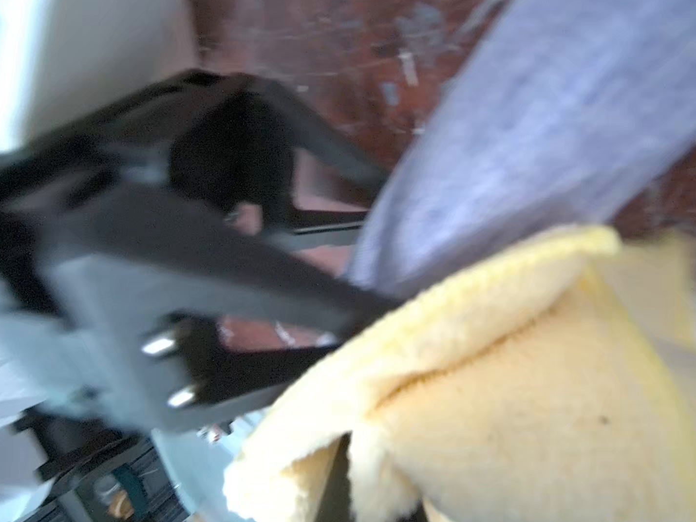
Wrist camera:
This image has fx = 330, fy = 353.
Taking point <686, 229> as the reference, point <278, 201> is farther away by 5.3 cm.
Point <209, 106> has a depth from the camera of 10.1 cm.
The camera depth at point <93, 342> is 6.9 cm.
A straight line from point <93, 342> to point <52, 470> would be 35.2 cm long.
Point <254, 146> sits 13.1 cm from the camera.
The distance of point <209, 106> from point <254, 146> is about 3.1 cm.
